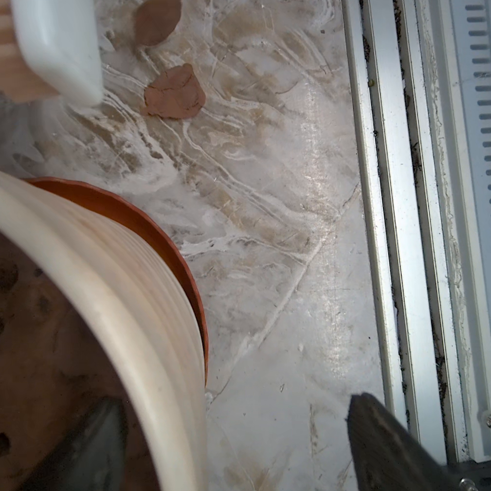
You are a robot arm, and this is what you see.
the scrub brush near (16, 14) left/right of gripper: Left
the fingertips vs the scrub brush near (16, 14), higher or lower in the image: Lower
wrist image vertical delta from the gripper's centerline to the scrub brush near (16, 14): 9.5 cm up
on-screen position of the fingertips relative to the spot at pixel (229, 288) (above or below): Below
